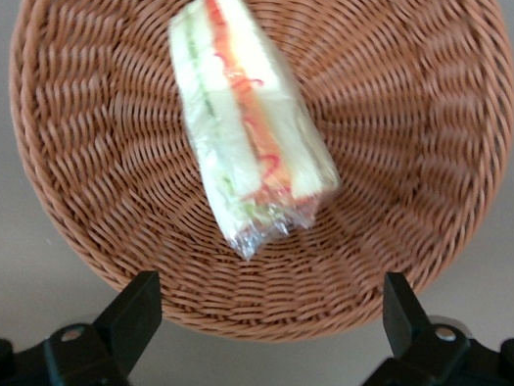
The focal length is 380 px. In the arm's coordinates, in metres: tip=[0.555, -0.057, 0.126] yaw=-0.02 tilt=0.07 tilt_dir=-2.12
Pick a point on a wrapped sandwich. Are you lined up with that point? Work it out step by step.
Wrapped sandwich: pixel (247, 146)
Spot straight below the gripper: (291, 191)
Error right in the image ≈ -0.016 m
Error up in the image ≈ 0.051 m
Image right, in the arm's axes = (cos(yaw), sin(yaw)) = (cos(-0.02), sin(-0.02)) = (1.000, -0.020)
Image up, in the arm's axes = (-sin(yaw), cos(yaw)) = (0.020, 1.000)
Move = error right × image right + error up × image up = -0.016 × (1.000, -0.020) + 0.051 × (0.020, 1.000) = (-0.015, 0.051) m
New position = tip + move = (0.555, -0.057) + (-0.015, 0.051) = (0.540, -0.006) m
Length of the move = √((-0.015)² + 0.051²) = 0.053 m
Lined up (within 0.02 m)? 0.053 ≥ 0.02, so no
